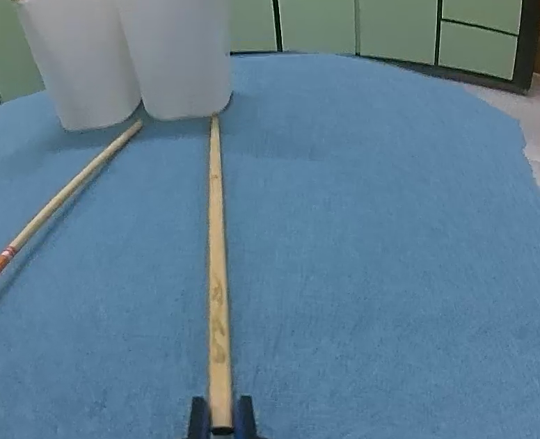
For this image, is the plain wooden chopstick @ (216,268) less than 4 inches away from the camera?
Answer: no
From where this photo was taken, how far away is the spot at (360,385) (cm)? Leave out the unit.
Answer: 13.9
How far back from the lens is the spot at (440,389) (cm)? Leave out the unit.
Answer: 13.5
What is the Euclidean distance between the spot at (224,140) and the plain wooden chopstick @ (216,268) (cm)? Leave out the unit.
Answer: 13.1
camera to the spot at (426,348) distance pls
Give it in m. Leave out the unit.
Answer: 0.149
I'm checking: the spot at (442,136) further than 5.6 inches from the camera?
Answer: yes
